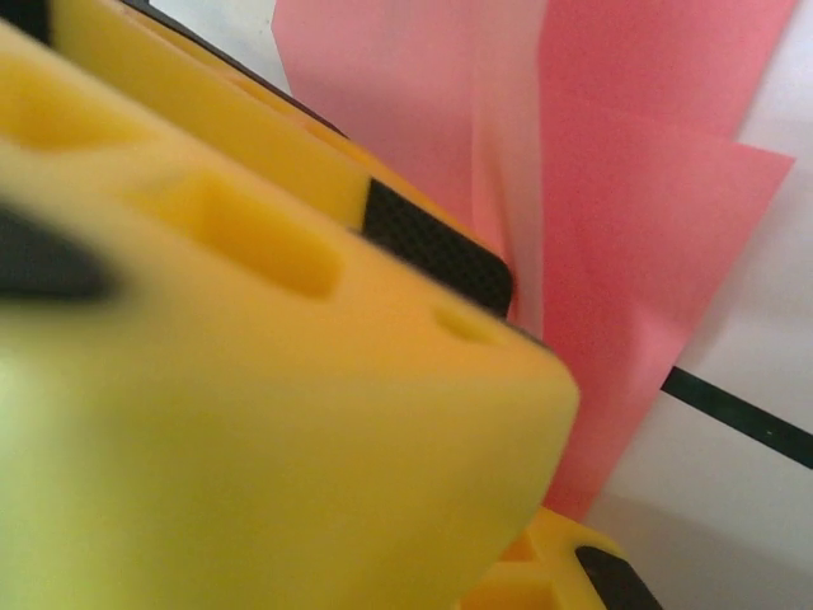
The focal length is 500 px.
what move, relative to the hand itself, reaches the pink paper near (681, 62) The fingertips need to go 3.5 cm right, 7.2 cm up and 0.8 cm forward.
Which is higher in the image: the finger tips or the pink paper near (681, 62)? The pink paper near (681, 62) is higher in the image.
